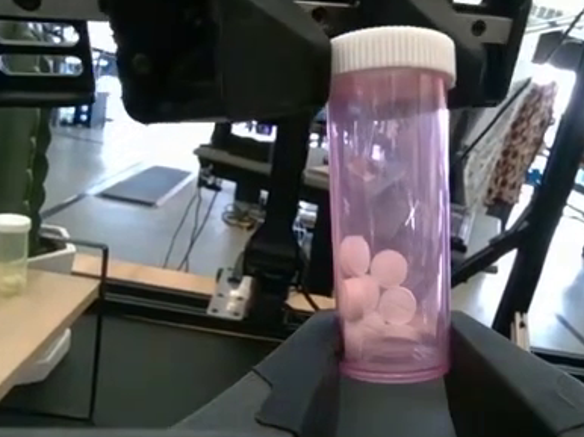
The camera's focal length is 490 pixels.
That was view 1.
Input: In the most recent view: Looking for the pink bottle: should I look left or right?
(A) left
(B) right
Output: B
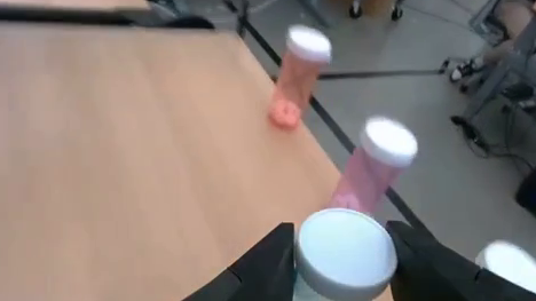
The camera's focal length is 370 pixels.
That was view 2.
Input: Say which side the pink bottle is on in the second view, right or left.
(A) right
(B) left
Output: A
